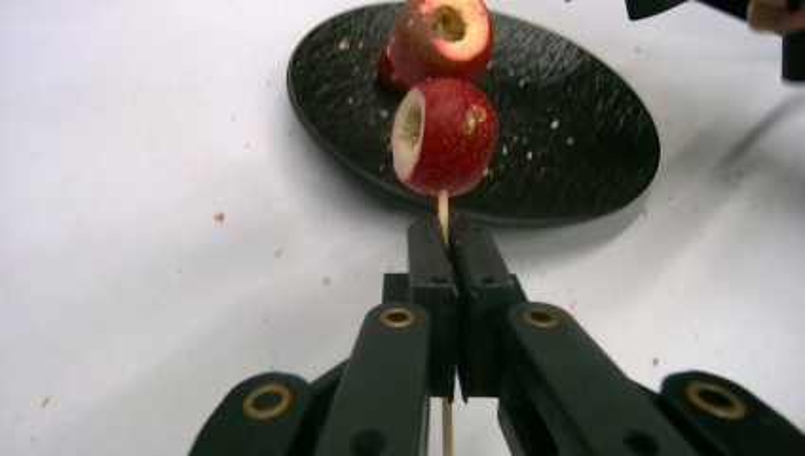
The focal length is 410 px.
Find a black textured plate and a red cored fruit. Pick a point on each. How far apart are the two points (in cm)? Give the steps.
Black textured plate: pixel (574, 164), depth ≈ 21.7 cm
Red cored fruit: pixel (445, 118), depth ≈ 8.9 cm
Offset in the image plane ≈ 8.2 cm
Depth offset = 21.7 - 8.9 = 12.8 cm
Total distance = √(offset in the image plane² + depth offset²) = √(8.2² + 12.8²) = 15.2 cm
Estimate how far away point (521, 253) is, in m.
0.189
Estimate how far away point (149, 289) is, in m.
0.153
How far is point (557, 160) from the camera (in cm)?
22.0
